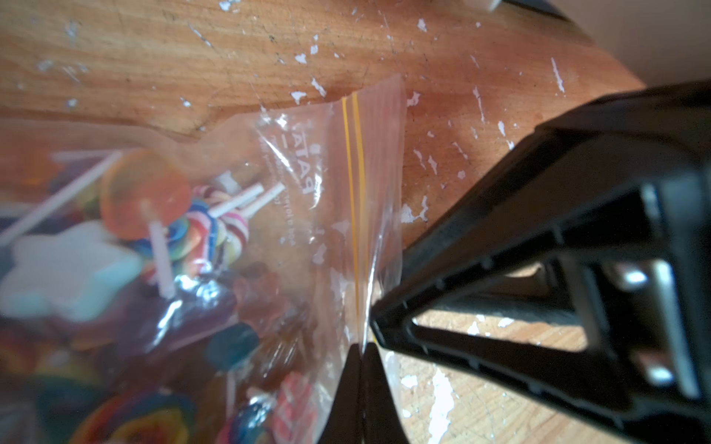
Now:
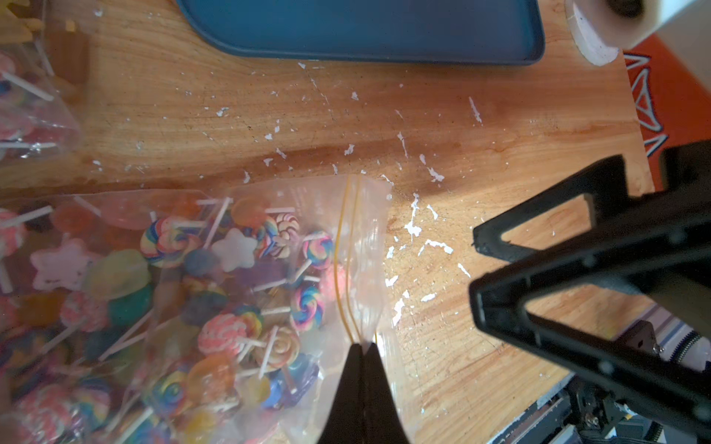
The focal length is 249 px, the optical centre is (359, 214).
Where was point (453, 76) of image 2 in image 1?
[535, 27]
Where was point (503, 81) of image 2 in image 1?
[585, 47]
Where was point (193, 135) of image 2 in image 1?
[178, 33]
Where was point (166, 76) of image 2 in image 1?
out of view
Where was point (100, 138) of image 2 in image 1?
out of view
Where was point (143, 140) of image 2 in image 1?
[80, 22]
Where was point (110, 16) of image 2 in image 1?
out of view
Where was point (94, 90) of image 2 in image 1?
out of view
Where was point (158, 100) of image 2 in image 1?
out of view
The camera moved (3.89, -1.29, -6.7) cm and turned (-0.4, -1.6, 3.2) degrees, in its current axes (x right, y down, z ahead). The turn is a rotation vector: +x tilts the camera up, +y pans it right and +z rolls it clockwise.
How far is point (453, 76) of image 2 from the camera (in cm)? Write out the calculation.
In image 1: (535, 27)
Lens distortion: small, but non-square pixels can throw off triangulation
Depth: about 25.8 cm
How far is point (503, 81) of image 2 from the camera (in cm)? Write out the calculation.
In image 1: (585, 47)
Lens distortion: small, but non-square pixels can throw off triangulation
Depth: about 28.8 cm
